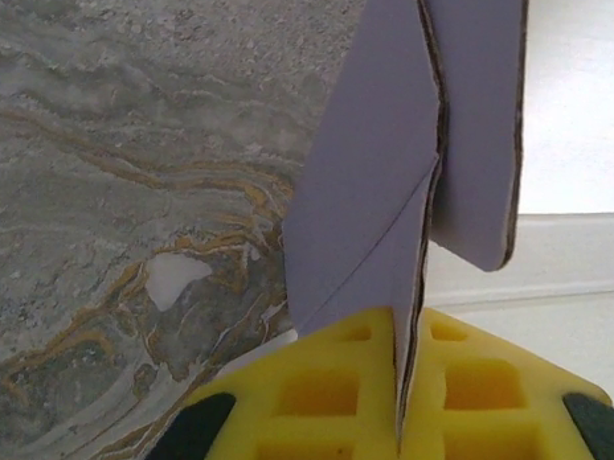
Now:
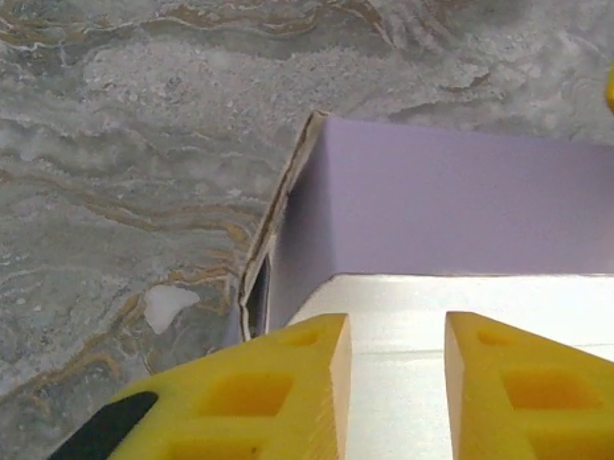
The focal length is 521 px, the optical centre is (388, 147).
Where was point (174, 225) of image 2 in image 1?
[182, 182]
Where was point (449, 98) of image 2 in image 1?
hidden
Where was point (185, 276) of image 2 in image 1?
[195, 244]
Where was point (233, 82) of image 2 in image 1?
[254, 20]
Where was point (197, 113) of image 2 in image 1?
[212, 52]
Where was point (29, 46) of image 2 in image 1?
out of view
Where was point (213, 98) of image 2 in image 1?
[231, 36]
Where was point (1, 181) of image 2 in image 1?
out of view
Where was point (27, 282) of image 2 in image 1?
[2, 242]
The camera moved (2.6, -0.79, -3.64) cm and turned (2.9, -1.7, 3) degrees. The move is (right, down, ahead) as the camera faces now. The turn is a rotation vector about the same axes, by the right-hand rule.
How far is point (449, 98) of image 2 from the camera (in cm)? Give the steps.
Same point in image 1: hidden, so can't triangulate
Depth: about 31.4 cm
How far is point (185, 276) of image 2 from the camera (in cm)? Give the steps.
Same point in image 1: (195, 244)
Lens distortion: small
With the camera's turn undone = (195, 244) rotated by (-2.9, 1.7, -3) degrees = (216, 280)
Shift in x = 216 - 185 = 31 px
Pixels from centre = 216 - 388 = -172 px
Depth = (focal length * move right - pixels from centre * move ahead) / shift = (521 * 2.6 - (-172) * (-3.64)) / 31 = (1354.6 - 626.08) / 31 = 728.52 / 31 = 23.5 cm
